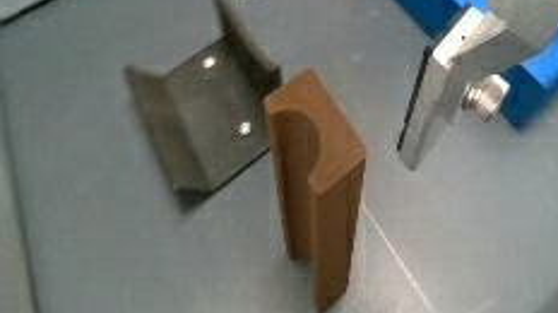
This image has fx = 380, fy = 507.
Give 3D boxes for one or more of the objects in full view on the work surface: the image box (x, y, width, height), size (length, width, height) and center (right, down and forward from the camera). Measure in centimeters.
brown plastic block: [265, 70, 101, 243], [4.9, 2.9, 15.0], [2.3, 2.6, 23.7] cm

